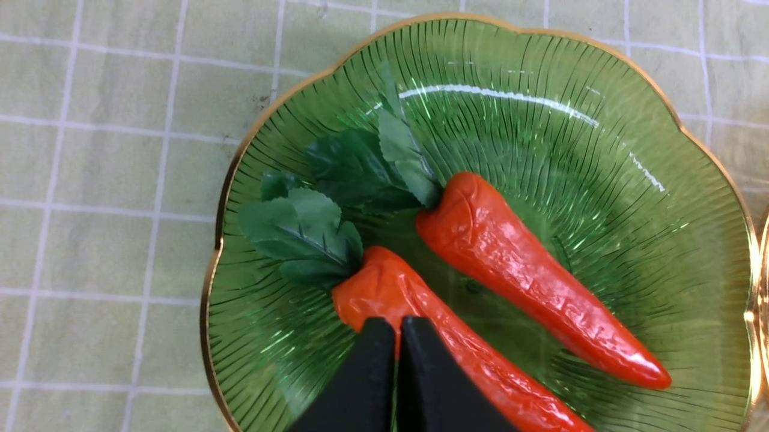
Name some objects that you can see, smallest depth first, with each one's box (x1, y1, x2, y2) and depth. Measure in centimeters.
- red carrot: [239, 188, 592, 432]; 22.2 cm
- red carrot: [416, 172, 671, 389]; 23.4 cm
- green glass bowl: [201, 14, 762, 432]; 27.5 cm

